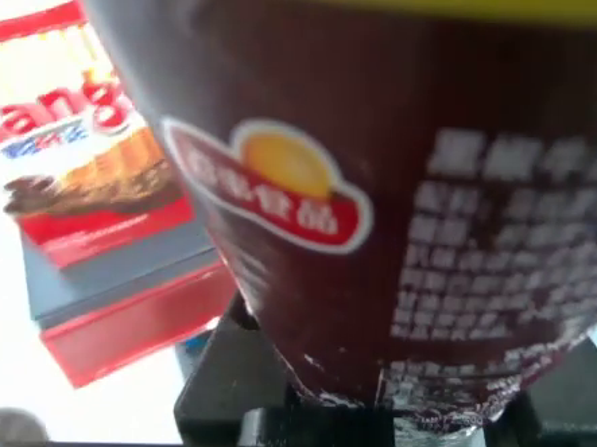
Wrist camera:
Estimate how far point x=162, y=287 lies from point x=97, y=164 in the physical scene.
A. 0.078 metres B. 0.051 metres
A

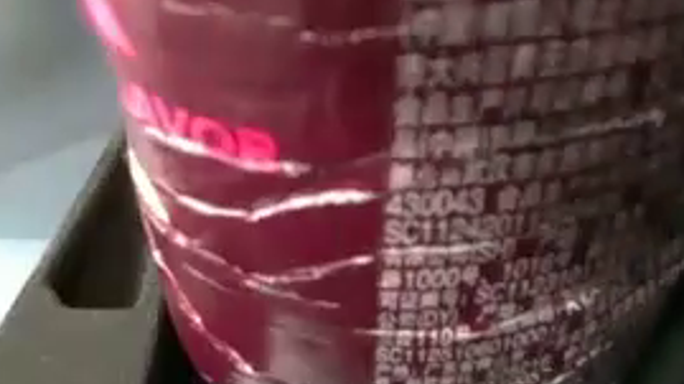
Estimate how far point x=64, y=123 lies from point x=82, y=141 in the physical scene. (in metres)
0.008 metres.

